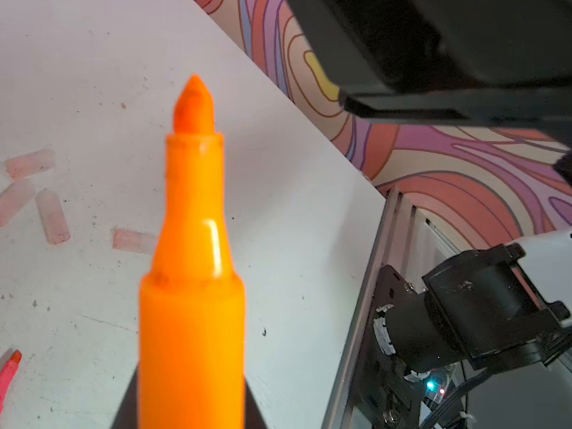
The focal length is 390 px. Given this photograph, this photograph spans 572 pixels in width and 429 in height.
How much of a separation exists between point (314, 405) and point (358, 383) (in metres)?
0.055

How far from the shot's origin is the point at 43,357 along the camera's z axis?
22.7 centimetres

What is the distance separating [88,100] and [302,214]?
0.923 ft

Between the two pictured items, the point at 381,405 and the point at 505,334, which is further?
the point at 381,405

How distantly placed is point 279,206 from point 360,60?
1.283 feet

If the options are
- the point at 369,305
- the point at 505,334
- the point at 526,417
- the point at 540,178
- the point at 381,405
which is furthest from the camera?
the point at 540,178

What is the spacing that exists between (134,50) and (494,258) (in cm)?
41.8

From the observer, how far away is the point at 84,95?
1.142 feet

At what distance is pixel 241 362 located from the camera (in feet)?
0.211

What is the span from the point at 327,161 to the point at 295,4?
0.539 metres

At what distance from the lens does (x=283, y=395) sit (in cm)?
34.9

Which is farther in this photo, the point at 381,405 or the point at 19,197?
the point at 381,405

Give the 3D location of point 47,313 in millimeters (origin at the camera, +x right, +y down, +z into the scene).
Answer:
(-158, 63, 238)

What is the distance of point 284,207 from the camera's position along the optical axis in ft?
1.588

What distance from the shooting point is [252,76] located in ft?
1.995

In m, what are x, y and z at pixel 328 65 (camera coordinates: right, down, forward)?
(0.010, -0.034, 0.097)

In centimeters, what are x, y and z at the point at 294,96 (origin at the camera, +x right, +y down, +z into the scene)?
(1.2, -20.1, 71.1)

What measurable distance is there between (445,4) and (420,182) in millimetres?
683

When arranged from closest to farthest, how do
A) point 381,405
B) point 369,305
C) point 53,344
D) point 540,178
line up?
1. point 53,344
2. point 381,405
3. point 369,305
4. point 540,178

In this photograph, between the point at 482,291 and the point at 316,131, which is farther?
the point at 316,131

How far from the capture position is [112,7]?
1.479ft

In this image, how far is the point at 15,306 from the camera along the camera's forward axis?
0.225 meters

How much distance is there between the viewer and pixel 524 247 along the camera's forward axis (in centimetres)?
38.4
